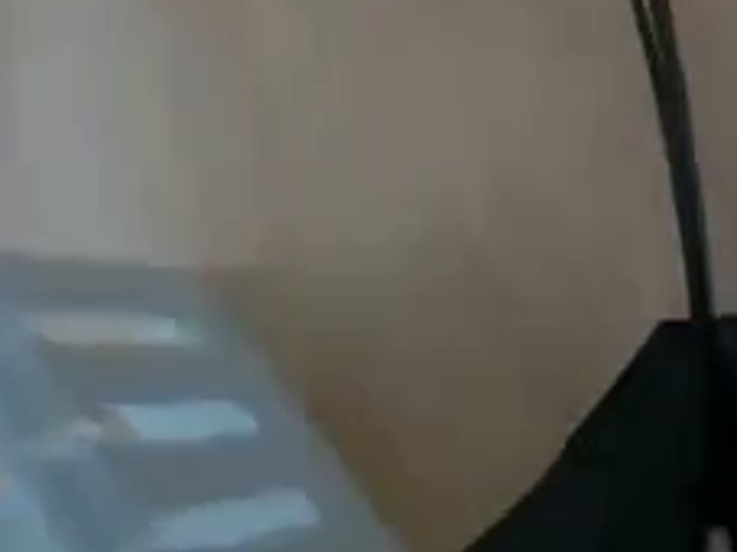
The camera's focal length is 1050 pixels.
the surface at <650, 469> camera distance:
6.7 cm
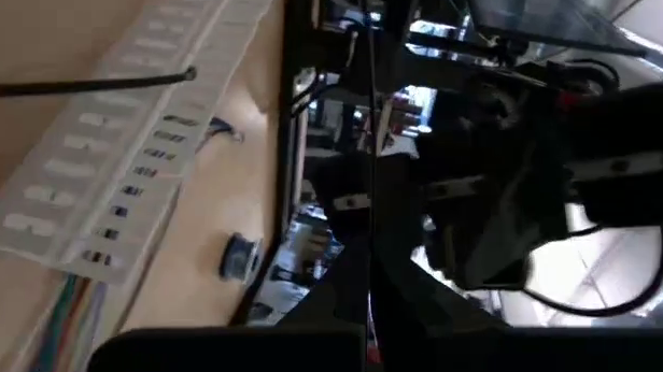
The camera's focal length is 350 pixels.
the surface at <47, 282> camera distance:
19.6 cm
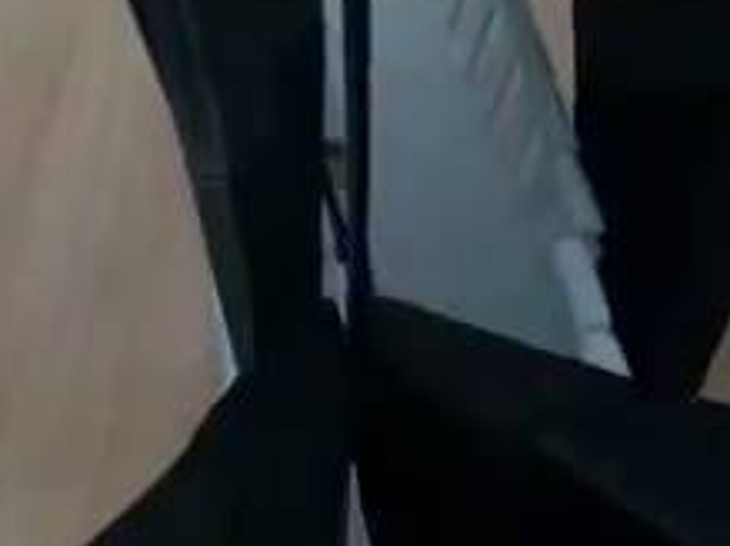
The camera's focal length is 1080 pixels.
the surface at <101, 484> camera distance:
17.0 cm
